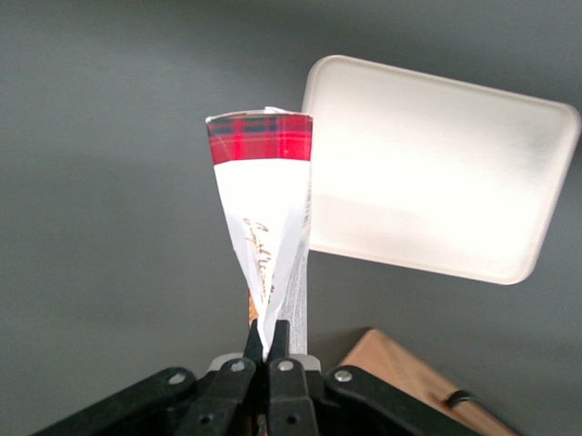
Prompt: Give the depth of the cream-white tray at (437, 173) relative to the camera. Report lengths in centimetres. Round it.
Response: 50 centimetres

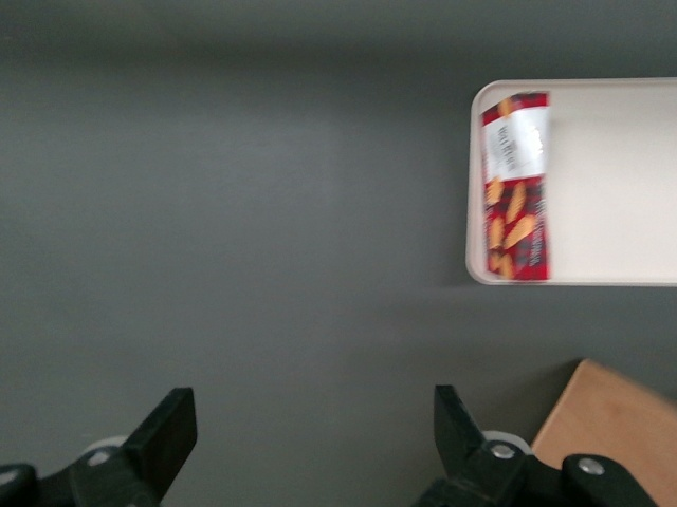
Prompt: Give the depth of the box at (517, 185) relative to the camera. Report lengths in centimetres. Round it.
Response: 47 centimetres

